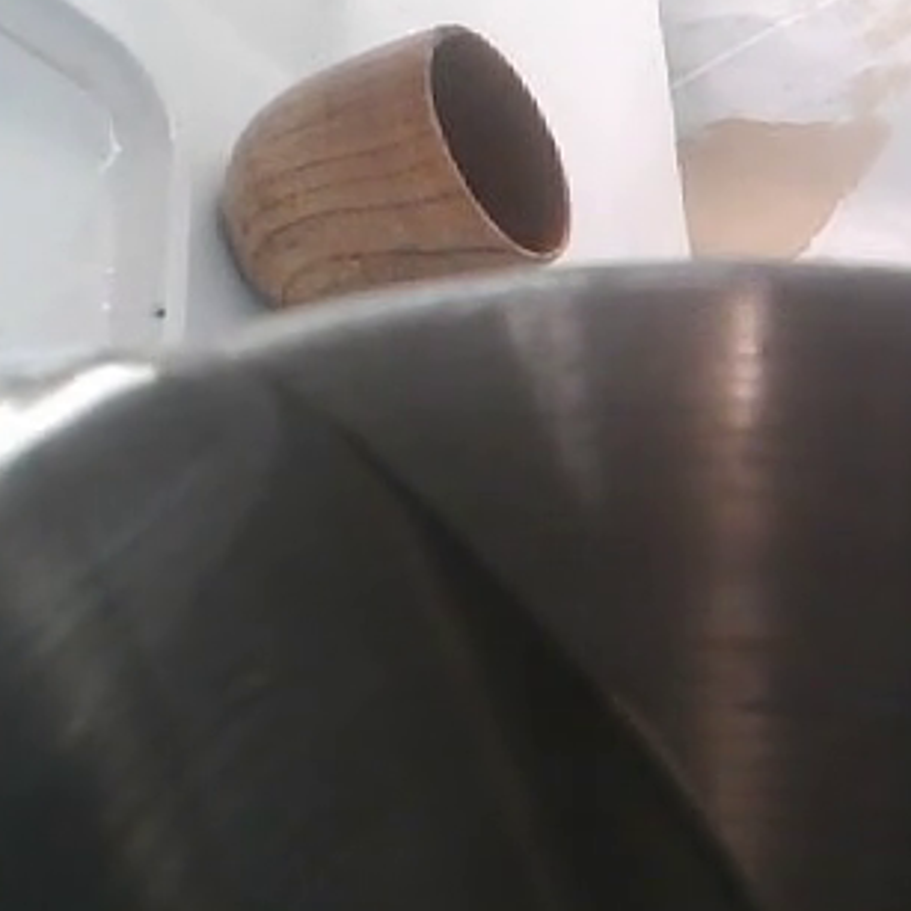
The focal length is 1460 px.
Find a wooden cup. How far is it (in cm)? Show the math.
Location: (408, 164)
Endpoints: (223, 190), (551, 135)
Apparent span = √((551 - 223)² + (190 - 135)²) = 333 px
True span ≈ 10.2 cm
Distance from the camera = focal length · true span / apparent span = 1460 · 10.2 / 333 = 44.7 cm
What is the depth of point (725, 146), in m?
0.874
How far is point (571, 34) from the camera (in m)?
0.767
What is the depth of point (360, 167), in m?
0.414
